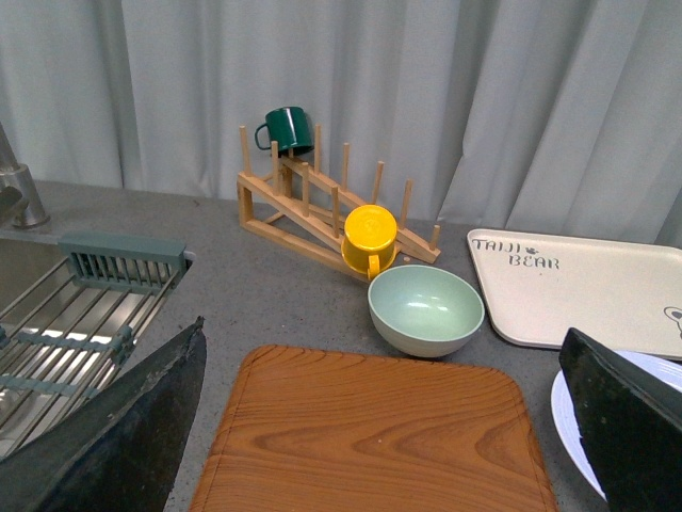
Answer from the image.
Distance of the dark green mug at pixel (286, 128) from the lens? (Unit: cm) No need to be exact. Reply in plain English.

Approximately 70 cm.

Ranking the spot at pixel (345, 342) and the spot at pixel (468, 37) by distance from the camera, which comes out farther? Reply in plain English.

The spot at pixel (468, 37), I'd say.

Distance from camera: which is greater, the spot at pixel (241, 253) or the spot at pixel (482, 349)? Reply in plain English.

My answer is the spot at pixel (241, 253).

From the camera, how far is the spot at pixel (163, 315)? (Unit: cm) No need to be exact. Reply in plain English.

The spot at pixel (163, 315) sits about 55 cm away.

